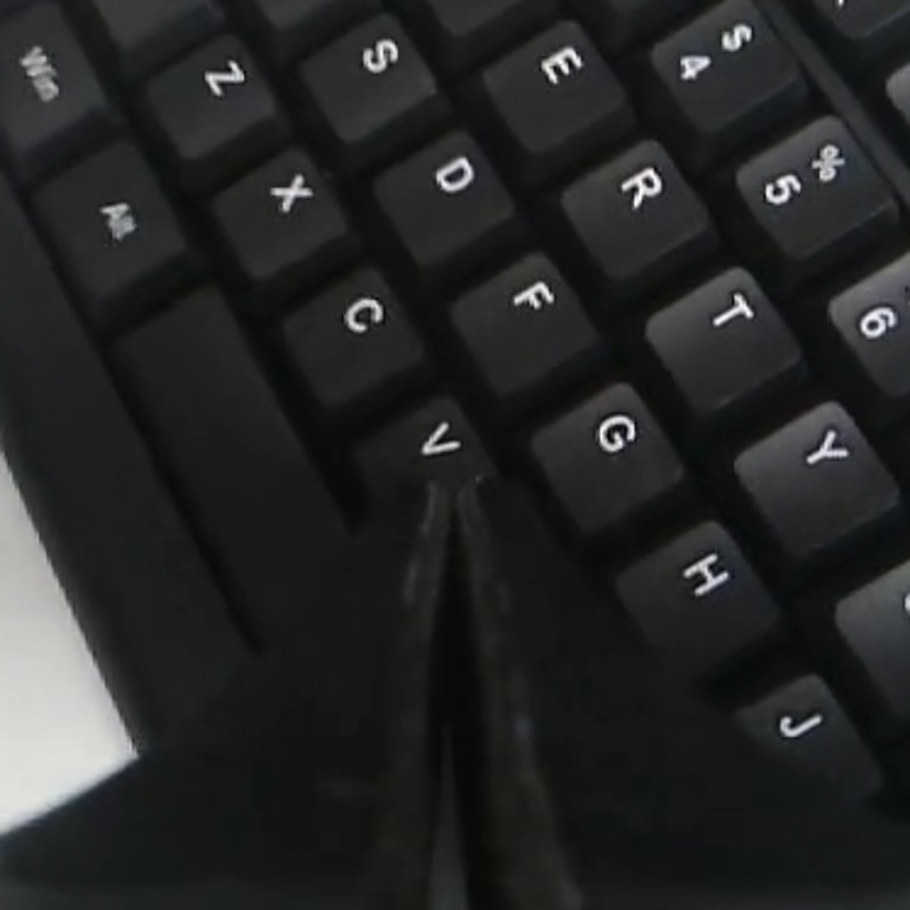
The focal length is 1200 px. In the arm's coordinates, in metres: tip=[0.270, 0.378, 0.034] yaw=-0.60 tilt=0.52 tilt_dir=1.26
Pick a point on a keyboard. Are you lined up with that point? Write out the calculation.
Keyboard: at (608, 135)
Going straight down, the gripper lands at: (471, 613)
Error right in the image ≈ 0.015 m
Error up in the image ≈ 0.058 m
Image right, in the arm's axes = (cos(yaw), sin(yaw)) = (cos(-0.60), sin(-0.60)) = (0.825, -0.565)
Image up, in the arm's axes = (-sin(yaw), cos(yaw)) = (0.565, 0.825)
Move = error right × image right + error up × image up = 0.015 × (0.825, -0.565) + 0.058 × (0.565, 0.825) = (0.045, 0.039) m
New position = tip + move = (0.270, 0.378) + (0.045, 0.039) = (0.315, 0.417) m
Distance to move = √(0.045² + 0.039²) = 0.060 m
Lined up (within 0.02 m)? 0.060 ≥ 0.02, so no
